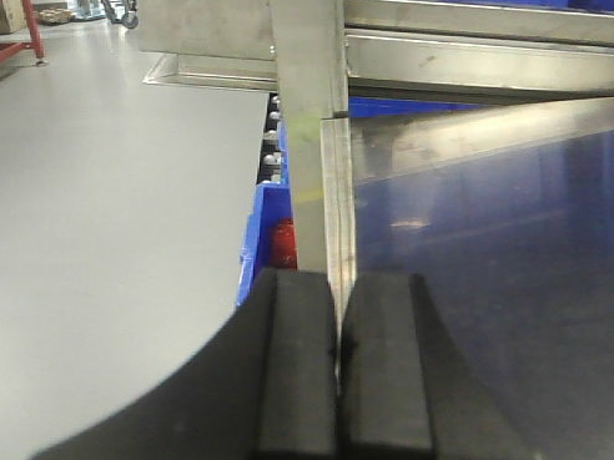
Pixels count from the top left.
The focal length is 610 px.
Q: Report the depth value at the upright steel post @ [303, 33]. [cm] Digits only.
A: 52.6
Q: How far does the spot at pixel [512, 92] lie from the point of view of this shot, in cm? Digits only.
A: 58.2
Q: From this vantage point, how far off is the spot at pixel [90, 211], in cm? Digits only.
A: 164.9
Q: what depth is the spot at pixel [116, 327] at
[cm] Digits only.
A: 123.1
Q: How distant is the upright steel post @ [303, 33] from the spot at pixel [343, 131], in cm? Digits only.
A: 9.3
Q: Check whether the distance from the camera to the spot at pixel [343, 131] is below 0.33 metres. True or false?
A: False.
